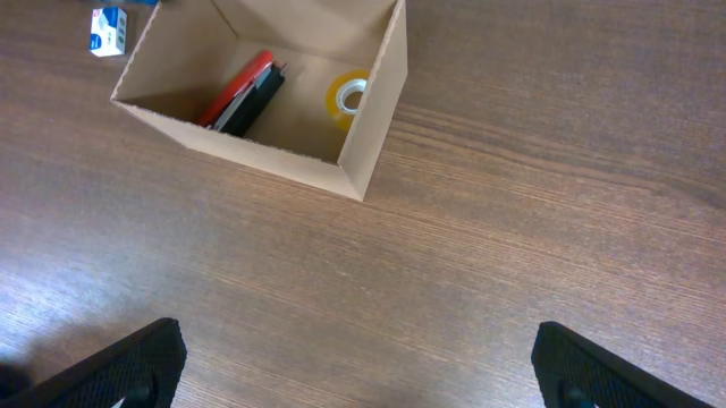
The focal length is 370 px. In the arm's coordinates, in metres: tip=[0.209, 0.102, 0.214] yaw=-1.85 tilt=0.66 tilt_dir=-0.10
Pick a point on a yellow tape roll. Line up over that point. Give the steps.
Yellow tape roll: pixel (348, 84)
Spot straight below the gripper: (397, 302)
Error right in the picture ≈ -0.042 m
Error up in the picture ≈ 0.197 m
Picture right, in the arm's axes = (cos(yaw), sin(yaw)) = (cos(-1.85), sin(-1.85)) = (-0.276, -0.961)
Picture up, in the arm's axes = (-sin(yaw), cos(yaw)) = (0.961, -0.276)
Move = error right * picture right + error up * picture up = -0.042 * (-0.276, -0.961) + 0.197 * (0.961, -0.276) = (0.201, -0.014) m
Target = tip + move = (0.209, 0.102) + (0.201, -0.014) = (0.410, 0.088) m
Length of the move = sqrt(0.201^2 + (-0.014)^2) = 0.201 m
Lined up before moving (within 0.02 m)? 0.201 >= 0.02, so no
